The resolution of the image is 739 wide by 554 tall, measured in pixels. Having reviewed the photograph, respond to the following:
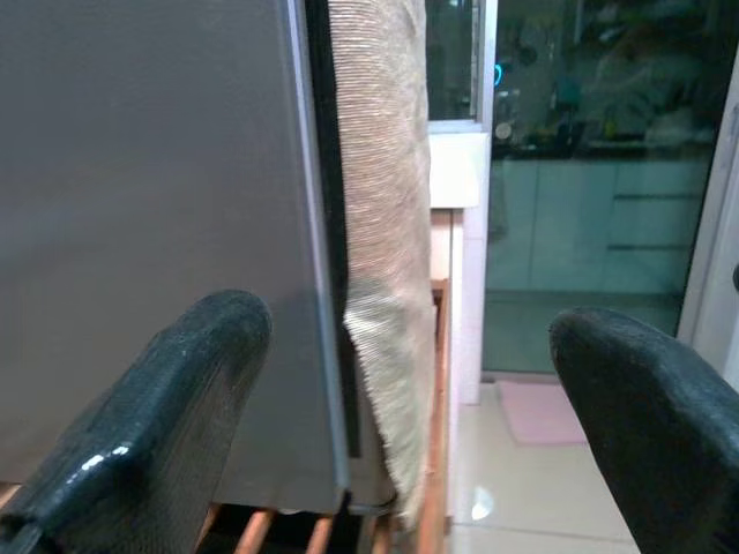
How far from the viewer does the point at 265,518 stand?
1.134 feet

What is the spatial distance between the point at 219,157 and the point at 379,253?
99 millimetres

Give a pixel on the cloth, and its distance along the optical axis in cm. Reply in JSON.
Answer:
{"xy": [381, 231], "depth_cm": 25.9}

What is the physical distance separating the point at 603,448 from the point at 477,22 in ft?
4.404

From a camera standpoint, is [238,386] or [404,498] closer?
[238,386]

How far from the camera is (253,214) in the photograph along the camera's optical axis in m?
0.260

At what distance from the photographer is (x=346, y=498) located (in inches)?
13.40

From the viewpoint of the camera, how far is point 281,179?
249 millimetres

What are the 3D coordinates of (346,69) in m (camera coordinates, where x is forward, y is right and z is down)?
(0.227, -0.012, -0.100)

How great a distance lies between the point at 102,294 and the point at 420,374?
21.1 cm

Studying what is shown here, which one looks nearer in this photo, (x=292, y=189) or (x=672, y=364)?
(x=672, y=364)

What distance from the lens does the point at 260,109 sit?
236 mm

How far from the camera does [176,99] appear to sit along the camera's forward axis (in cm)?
24.0

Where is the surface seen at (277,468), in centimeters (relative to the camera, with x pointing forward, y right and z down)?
(33.8, -6.8, 13.7)

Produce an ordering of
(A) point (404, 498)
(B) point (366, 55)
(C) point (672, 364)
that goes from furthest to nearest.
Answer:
1. (A) point (404, 498)
2. (B) point (366, 55)
3. (C) point (672, 364)

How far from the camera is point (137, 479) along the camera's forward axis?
56mm

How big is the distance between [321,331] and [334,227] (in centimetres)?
6.6

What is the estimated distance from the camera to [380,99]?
0.236m
